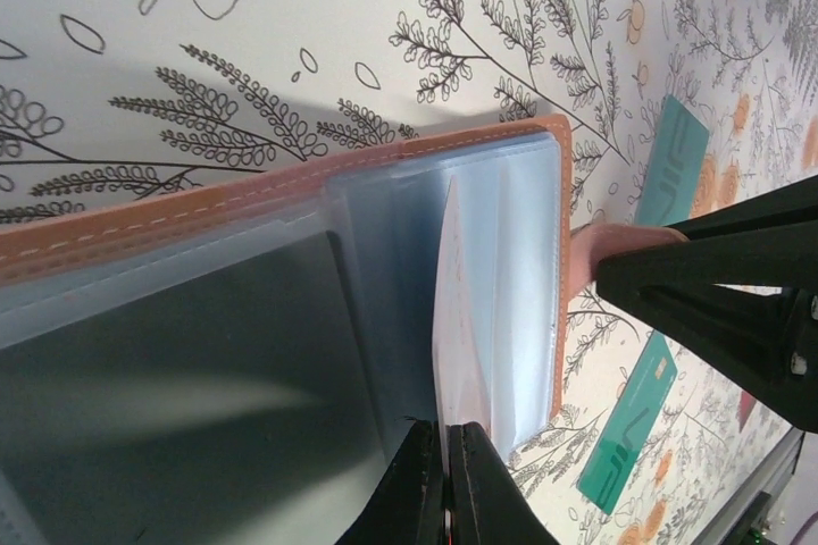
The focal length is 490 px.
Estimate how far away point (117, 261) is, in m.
0.069
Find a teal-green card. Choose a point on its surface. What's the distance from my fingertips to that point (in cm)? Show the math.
Where the fingertips would meet: pixel (449, 448), depth ~ 9.5 cm
Teal-green card: pixel (609, 466), depth ~ 23.1 cm
Ahead = object depth - fingertip depth = 23.1 - 9.5 = 13.6 cm
Right of the fingertips ~ 7.8 cm
Down from the fingertips ~ 5.8 cm
Distance = sqrt(ahead**2 + right**2 + down**2) = sqrt(13.6**2 + 7.8**2 + 5.8**2) = 16.7 cm
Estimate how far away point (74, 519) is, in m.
0.070
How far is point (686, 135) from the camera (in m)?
0.210
